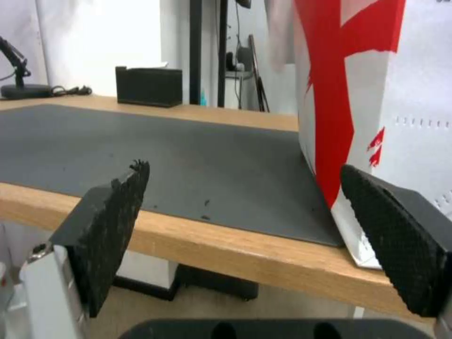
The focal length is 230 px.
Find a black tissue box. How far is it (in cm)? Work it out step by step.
Pixel: (149, 85)
Edges: (116, 86), (182, 87)
Span in the image = √((182 − 116)² + (87 − 86)²) = 66 px
Actual span ≈ 22.9 cm
Distance from the camera = focal length × actual span / span in the image = 230 × 22.9 / 66 = 79.8 cm
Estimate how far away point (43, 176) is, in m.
0.324
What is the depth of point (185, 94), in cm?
110.9
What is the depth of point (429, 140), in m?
0.174
